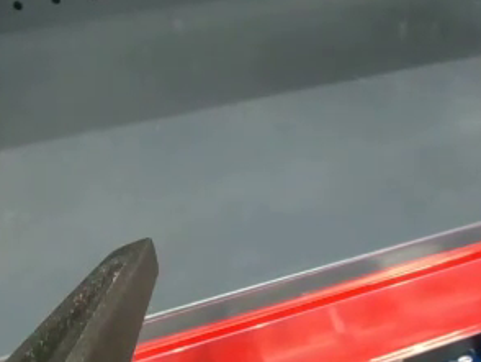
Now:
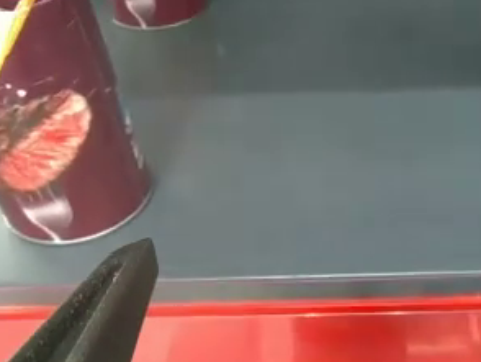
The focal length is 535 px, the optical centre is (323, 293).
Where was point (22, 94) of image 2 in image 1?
out of view
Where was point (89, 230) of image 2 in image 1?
out of view
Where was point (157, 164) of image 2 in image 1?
out of view
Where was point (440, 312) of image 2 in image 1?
[270, 323]
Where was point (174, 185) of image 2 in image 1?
out of view
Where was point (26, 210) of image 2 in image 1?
out of view
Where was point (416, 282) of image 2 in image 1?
[239, 301]
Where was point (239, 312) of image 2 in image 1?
out of view
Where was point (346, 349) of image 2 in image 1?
out of view
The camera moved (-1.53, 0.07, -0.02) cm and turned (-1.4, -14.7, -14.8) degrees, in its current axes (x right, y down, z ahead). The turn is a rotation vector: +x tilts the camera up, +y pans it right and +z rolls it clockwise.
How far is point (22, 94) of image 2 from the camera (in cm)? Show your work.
Match in image 1: out of view, so can't triangulate
Depth by eye ≈ 18.4 cm
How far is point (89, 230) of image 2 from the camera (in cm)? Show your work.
Match in image 1: out of view, so can't triangulate
Depth by eye ≈ 23.1 cm
